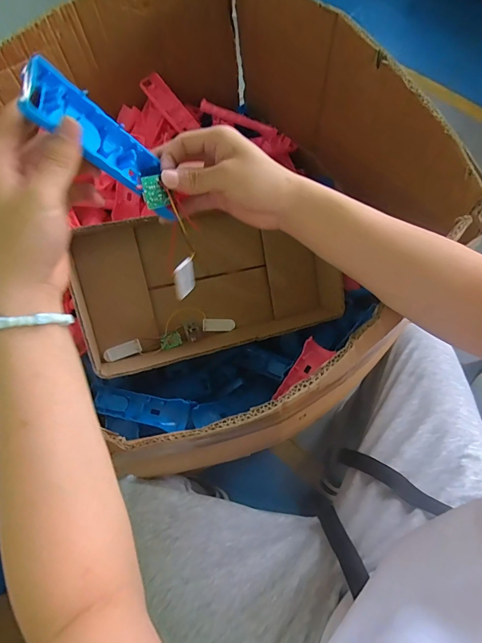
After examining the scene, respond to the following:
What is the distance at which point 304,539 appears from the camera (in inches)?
18.68

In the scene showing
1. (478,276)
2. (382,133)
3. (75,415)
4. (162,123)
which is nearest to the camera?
(75,415)

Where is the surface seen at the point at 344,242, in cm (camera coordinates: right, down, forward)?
(9.4, -7.1, 34.1)

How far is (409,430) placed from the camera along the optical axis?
0.518 metres

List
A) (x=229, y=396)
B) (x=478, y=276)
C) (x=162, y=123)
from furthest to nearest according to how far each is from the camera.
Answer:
(x=162, y=123), (x=229, y=396), (x=478, y=276)

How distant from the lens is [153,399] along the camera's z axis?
583mm

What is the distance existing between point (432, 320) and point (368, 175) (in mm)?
374

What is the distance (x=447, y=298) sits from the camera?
33.2cm

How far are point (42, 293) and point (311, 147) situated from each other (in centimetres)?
65.8

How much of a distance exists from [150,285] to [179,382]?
0.173 meters

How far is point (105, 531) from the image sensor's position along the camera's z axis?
0.828ft

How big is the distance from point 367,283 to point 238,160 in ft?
0.531

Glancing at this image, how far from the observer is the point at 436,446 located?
1.622 ft

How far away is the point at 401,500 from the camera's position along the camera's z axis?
44.9 cm

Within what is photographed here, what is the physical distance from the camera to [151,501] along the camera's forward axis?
1.636ft

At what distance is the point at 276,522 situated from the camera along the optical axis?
0.511 meters

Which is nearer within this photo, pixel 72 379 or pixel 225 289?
pixel 72 379

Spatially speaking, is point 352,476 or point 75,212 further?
point 75,212

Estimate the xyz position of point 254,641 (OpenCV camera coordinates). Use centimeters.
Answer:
(1.4, 33.0, 38.9)

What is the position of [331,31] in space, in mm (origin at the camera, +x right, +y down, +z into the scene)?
(133, -426, 554)

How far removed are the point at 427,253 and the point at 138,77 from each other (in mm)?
641

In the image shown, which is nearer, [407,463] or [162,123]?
[407,463]

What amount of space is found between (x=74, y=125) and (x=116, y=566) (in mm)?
293
